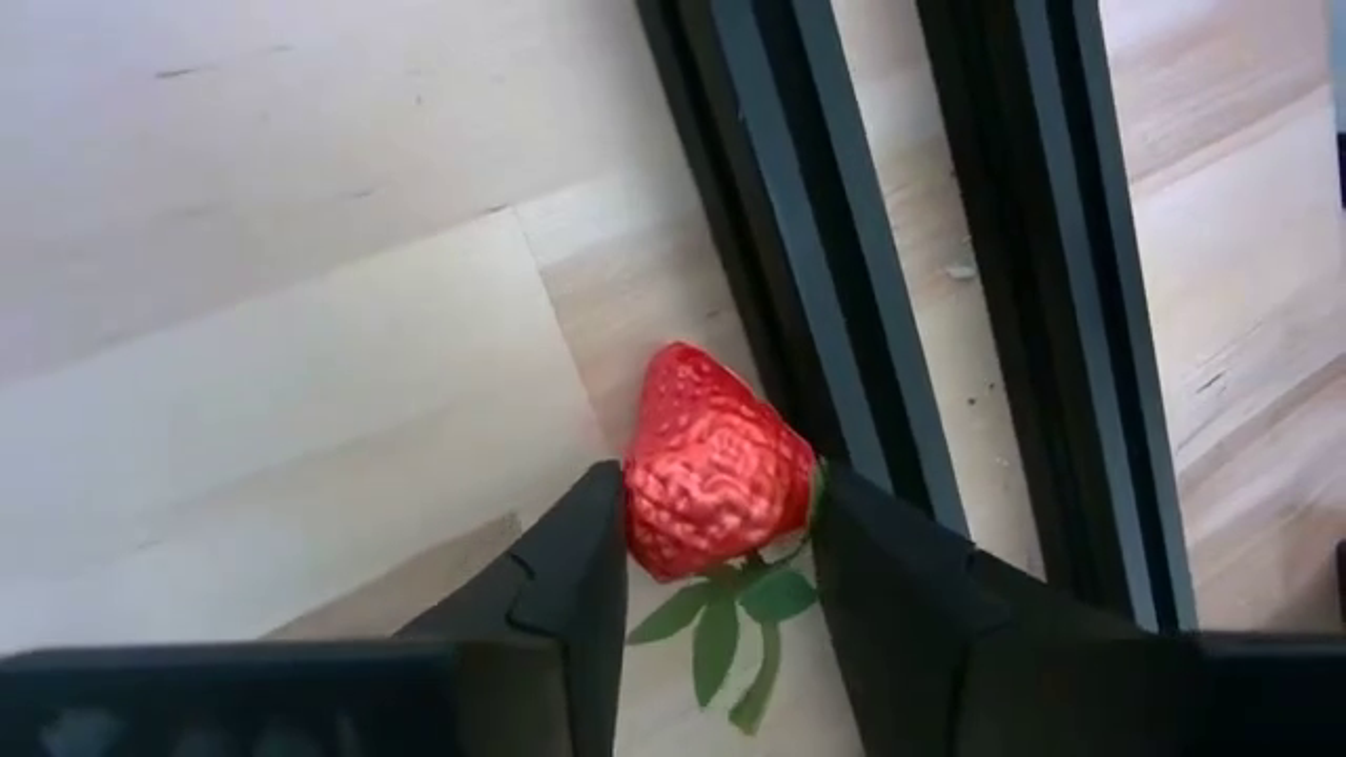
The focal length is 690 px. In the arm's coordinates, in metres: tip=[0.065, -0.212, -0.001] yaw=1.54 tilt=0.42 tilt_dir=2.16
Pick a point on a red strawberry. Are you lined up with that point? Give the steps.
Red strawberry: pixel (716, 474)
Going straight down, the gripper lands at: (738, 494)
Offset right in the image ≈ -0.009 m
Offset up in the image ≈ 0.007 m
Image right, in the arm's axes = (cos(yaw), sin(yaw)) = (cos(1.54), sin(1.54)) = (0.031, 1.000)
Image up, in the arm's axes = (-sin(yaw), cos(yaw)) = (-1.000, 0.031)
Move = offset right · image right + offset up · image up = -0.009 · (0.031, 1.000) + 0.007 · (-1.000, 0.031) = (-0.007, -0.009) m
Goal = tip + move = (0.065, -0.212) + (-0.007, -0.009) = (0.058, -0.221) m
Distance to move = √((-0.007)² + (-0.009)²) = 0.011 m
Lined up (within 0.02 m)? 0.011 < 0.02, so yes
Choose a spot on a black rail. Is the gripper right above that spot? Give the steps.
Black rail: pixel (844, 274)
Going straight down, the gripper lands at: (738, 494)
Offset right in the image ≈ 0.014 m
Offset up in the image ≈ 0.034 m
Image right, in the arm's axes = (cos(yaw), sin(yaw)) = (cos(1.54), sin(1.54)) = (0.031, 1.000)
Image up, in the arm's axes = (-sin(yaw), cos(yaw)) = (-1.000, 0.031)
Move = offset right · image right + offset up · image up = 0.014 · (0.031, 1.000) + 0.034 · (-1.000, 0.031) = (-0.034, 0.015) m
Goal = tip + move = (0.065, -0.212) + (-0.034, 0.015) = (0.031, -0.197) m
Distance to move = √((-0.034)² + 0.015²) = 0.037 m
Lined up (within 0.02 m)? 0.037 ≥ 0.02, so no
